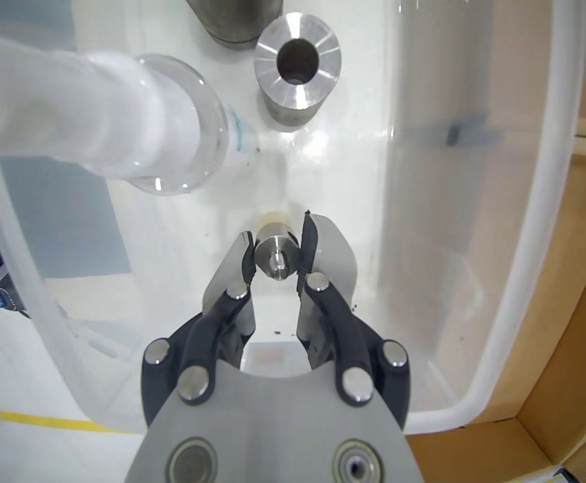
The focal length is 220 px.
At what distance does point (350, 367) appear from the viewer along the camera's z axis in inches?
2.38

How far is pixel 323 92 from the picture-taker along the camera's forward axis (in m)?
0.10

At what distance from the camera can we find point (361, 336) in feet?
0.23

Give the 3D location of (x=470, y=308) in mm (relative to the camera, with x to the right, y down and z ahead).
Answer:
(82, 34, 91)

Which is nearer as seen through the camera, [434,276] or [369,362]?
[369,362]

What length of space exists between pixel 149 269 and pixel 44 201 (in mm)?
101

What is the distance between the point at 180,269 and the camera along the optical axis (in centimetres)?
18.3

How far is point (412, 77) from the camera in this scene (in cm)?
12.3

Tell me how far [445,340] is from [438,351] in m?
0.01

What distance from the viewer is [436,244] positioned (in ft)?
0.37

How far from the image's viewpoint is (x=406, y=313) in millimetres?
147

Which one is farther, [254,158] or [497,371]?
[254,158]

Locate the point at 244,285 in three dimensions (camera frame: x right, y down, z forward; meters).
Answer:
(-0.017, 0.022, 0.090)

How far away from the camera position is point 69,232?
174 millimetres

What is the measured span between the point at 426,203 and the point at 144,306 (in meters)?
0.24

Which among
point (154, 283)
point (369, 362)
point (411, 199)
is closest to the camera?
point (369, 362)

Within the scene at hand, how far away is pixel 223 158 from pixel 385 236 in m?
0.14

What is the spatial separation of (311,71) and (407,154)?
0.259ft

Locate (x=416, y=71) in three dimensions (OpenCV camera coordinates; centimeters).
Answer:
(7.6, -9.3, 11.9)

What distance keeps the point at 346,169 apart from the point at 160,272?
173mm

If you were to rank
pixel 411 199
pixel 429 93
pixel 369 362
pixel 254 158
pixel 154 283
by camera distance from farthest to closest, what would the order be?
pixel 154 283
pixel 254 158
pixel 411 199
pixel 429 93
pixel 369 362

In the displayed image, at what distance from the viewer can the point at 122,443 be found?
780mm
